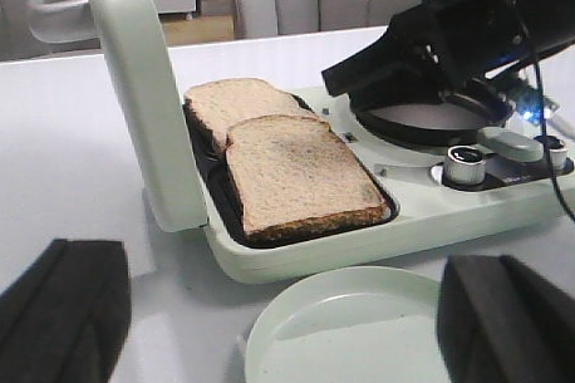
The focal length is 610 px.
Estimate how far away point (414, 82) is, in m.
0.460
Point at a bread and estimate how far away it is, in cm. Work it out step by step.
Position in the image: (303, 185)
Edge pixels: (233, 186), (357, 162)
Apparent size = √((357 - 233)² + (186 - 162)²) = 126 px
Real size ≈ 10.5 cm
Depth = focal length · real size / apparent size = 610 · 10.5 / 126 = 50.8 cm
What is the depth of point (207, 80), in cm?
83.0
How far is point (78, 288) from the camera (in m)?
0.093
